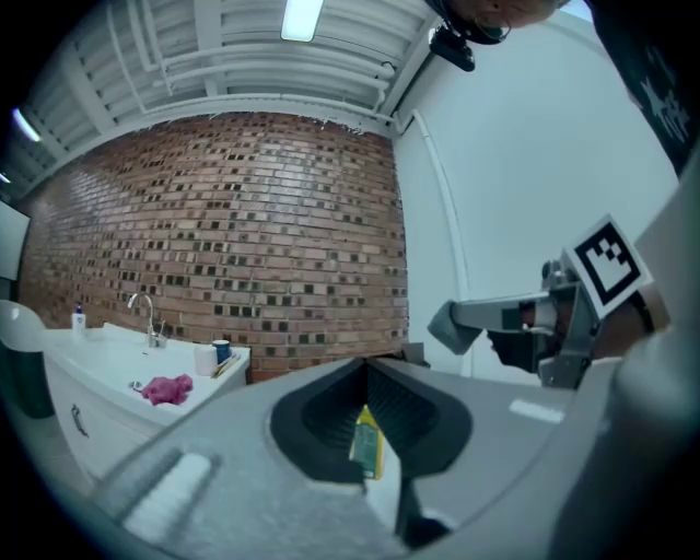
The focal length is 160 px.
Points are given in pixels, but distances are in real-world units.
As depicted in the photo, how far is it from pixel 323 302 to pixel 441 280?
22.42 inches

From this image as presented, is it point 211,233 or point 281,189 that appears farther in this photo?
point 281,189

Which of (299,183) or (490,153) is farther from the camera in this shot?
(299,183)

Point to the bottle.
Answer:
(368,444)

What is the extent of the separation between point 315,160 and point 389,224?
0.633m

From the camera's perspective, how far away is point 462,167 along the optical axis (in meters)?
0.592

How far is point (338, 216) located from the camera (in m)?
0.886

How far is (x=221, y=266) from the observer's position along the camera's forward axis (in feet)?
2.116

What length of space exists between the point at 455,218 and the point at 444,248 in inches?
5.79

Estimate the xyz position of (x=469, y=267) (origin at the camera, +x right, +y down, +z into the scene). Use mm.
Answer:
(443, -39, 579)

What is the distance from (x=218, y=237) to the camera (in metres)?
0.653

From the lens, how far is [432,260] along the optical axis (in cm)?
77.7

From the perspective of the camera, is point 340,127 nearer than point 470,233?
No

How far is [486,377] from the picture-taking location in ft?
1.460

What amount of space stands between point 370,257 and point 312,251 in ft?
1.038

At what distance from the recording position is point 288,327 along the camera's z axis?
710 mm

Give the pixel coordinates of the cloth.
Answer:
(165, 387)

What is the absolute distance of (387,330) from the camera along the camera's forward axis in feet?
2.858

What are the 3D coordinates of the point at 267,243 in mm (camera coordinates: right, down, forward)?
(-442, -167, 737)
